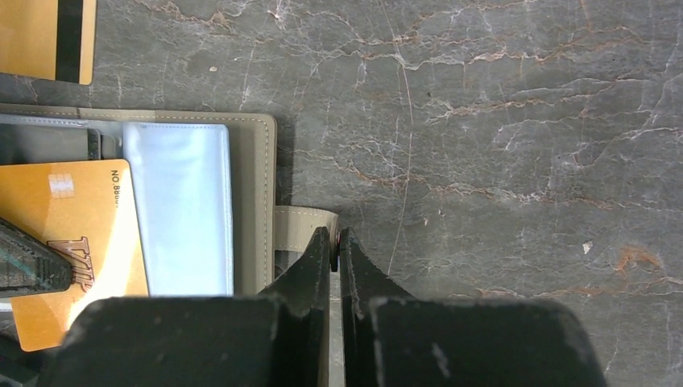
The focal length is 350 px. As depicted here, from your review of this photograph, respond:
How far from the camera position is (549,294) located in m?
0.159

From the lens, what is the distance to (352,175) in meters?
0.161

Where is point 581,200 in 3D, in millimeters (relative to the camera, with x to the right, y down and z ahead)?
(107, 3, 154)

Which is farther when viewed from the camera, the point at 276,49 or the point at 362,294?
the point at 276,49

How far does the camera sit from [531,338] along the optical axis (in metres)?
0.032

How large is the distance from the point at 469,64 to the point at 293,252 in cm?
11.7

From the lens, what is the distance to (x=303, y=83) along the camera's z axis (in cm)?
15.9

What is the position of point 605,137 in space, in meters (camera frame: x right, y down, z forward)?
(0.115, -0.025, 0.150)

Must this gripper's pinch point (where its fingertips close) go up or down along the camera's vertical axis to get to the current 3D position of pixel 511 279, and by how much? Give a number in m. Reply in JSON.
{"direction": "down", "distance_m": 0.022}

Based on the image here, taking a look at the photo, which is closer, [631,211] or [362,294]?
[362,294]

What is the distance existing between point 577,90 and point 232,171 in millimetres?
156

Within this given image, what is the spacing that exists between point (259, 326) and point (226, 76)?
0.152 meters

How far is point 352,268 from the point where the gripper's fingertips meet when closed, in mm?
52

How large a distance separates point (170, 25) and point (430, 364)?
183mm

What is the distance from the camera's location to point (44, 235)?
155 mm

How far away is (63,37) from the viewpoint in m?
0.166

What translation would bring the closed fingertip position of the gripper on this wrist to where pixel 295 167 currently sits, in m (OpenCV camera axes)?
(-0.019, -0.030, 0.014)

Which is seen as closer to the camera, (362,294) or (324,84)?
(362,294)

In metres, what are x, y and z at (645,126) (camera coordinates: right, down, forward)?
(0.131, -0.029, 0.148)

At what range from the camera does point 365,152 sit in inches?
6.29

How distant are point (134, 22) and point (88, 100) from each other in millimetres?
44

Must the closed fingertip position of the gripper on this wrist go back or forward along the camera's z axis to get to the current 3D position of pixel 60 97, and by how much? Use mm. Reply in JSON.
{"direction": "forward", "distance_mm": 21}

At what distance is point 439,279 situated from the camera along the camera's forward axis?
0.163 m

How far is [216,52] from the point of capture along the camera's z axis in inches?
6.33

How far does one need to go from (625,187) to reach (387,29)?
0.125 metres
